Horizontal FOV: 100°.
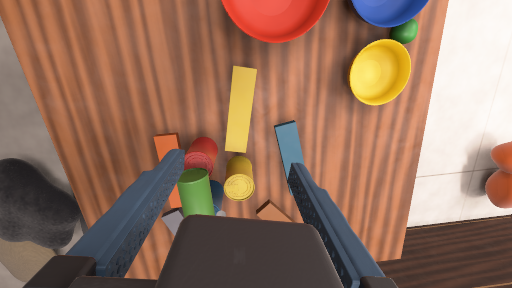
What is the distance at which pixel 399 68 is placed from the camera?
416 millimetres

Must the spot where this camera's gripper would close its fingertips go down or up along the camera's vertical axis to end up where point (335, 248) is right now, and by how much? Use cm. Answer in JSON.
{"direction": "down", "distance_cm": 2.6}

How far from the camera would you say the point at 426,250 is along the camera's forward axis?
1420mm

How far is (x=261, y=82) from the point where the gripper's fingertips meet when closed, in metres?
0.30

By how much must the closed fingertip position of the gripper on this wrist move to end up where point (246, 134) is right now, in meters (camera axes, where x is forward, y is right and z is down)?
(0.277, -0.006, -0.037)

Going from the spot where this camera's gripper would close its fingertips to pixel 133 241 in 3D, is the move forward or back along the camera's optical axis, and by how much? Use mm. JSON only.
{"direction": "back", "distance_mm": 82}

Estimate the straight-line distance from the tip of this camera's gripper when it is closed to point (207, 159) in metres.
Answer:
0.23

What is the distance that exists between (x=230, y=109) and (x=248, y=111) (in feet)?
0.12

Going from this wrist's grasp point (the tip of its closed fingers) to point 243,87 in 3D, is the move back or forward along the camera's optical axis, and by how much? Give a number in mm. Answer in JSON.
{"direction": "forward", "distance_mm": 246}

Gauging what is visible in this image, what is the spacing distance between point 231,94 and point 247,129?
0.08 m

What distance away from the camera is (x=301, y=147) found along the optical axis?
48.2 centimetres

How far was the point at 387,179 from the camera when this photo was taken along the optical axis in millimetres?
527

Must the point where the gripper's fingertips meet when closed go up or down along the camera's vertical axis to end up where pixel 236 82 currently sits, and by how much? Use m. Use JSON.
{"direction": "up", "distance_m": 0.134}

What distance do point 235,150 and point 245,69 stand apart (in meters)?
0.16

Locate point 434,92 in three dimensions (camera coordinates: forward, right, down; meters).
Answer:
(1.300, 1.076, -0.311)

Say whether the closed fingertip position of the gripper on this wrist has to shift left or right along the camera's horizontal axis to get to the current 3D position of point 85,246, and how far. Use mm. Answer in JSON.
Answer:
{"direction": "left", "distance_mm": 43}

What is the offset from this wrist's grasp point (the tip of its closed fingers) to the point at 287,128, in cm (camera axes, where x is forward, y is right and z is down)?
(27.9, 7.9, -4.9)

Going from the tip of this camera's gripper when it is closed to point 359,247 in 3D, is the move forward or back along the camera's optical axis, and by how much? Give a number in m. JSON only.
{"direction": "back", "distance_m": 0.077}

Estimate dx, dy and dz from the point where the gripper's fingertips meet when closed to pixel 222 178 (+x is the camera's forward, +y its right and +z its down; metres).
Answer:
(0.325, -0.063, 0.062)

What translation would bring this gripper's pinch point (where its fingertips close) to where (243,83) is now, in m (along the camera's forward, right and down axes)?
(0.244, -0.010, -0.132)
